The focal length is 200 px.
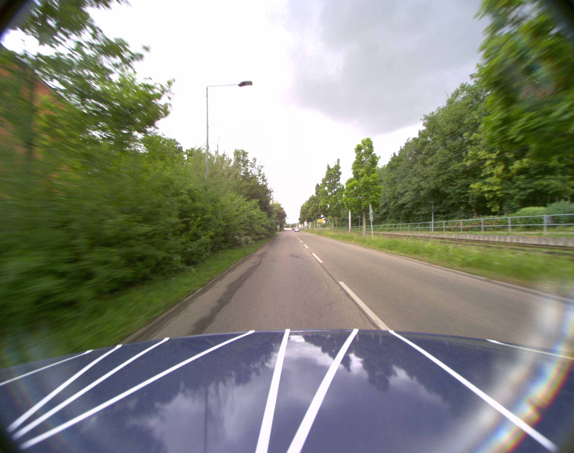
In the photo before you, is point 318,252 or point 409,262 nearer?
point 409,262

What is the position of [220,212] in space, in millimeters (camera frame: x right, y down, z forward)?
(-2862, -706, 8590)

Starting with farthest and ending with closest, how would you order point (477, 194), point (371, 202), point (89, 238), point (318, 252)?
point (477, 194)
point (371, 202)
point (318, 252)
point (89, 238)

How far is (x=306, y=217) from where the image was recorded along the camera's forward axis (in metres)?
67.9

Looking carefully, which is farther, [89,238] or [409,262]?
[409,262]

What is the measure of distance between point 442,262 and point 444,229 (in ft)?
76.9

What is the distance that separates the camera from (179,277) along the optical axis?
618 centimetres

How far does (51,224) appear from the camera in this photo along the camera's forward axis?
271 centimetres

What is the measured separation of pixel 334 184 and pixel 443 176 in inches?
532

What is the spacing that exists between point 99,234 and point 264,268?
5.66 metres

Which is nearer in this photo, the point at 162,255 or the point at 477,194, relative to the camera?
the point at 162,255

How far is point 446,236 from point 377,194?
10.6m

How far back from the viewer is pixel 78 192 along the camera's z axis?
2.81 metres

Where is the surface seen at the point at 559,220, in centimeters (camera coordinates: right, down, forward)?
(1983, -57, 1474)

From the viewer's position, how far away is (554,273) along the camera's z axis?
15.2ft

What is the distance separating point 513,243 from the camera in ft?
46.2

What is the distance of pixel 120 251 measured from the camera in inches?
165

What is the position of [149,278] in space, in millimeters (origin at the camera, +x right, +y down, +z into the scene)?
(-3336, 1189, 4849)

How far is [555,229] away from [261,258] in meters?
21.1

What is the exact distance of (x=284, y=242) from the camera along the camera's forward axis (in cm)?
2231

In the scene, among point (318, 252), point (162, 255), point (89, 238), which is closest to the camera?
point (89, 238)

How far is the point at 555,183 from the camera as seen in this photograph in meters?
16.3

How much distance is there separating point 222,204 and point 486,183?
2457cm
